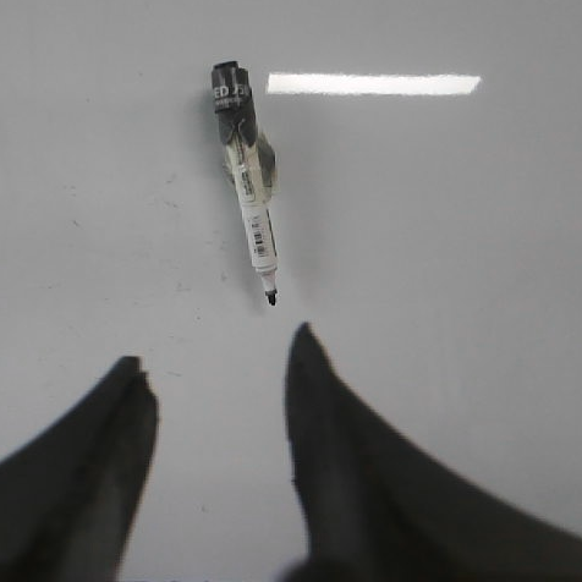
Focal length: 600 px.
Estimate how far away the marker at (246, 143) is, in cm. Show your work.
Real size ≈ 11.4 cm
Opposite edges: (228, 63), (276, 272)
Apparent size = √((276 − 228)² + (272 − 63)²) = 214 px
Depth = focal length × real size ÷ apparent size = 600 × 11.4 ÷ 214 = 32.0 cm
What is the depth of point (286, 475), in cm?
39.4
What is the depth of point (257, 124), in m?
0.335
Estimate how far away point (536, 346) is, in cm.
37.1
